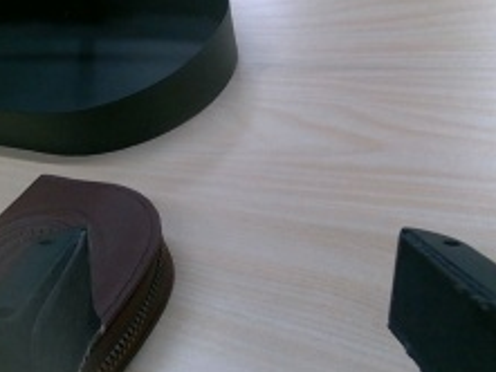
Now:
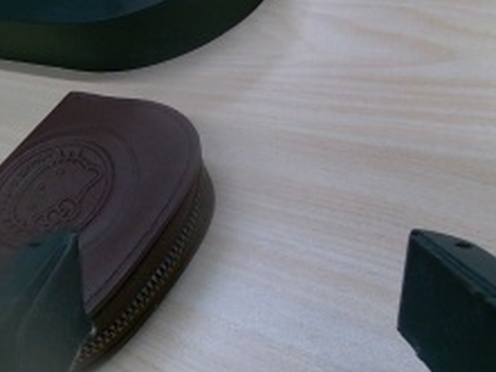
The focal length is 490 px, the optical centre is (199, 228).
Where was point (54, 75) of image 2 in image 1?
[26, 157]
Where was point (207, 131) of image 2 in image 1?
[167, 211]
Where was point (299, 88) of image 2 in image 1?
[250, 173]
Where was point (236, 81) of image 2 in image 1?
[194, 166]
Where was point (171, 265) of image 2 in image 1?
[133, 335]
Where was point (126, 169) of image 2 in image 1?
[93, 246]
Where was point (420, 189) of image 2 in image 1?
[356, 263]
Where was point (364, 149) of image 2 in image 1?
[307, 227]
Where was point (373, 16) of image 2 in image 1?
[313, 112]
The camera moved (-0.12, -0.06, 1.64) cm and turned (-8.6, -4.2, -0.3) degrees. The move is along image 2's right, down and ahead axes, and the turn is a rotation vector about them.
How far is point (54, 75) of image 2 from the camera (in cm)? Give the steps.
In image 1: (26, 157)
Lens distortion: small
With the camera's turn undone = (26, 157) rotated by (8.6, 4.2, 0.3) degrees = (61, 81)
Shift in x = 61 − 54 = 7 px, too small to triangulate
Depth ≈ 25.9 cm
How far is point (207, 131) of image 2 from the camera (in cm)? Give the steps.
In image 1: (167, 211)
Lens distortion: small
With the camera's turn undone = (167, 211) rotated by (8.6, 4.2, 0.3) degrees = (203, 136)
Shift in y = 136 − 131 = 5 px, too small to triangulate
Depth ≈ 20.4 cm
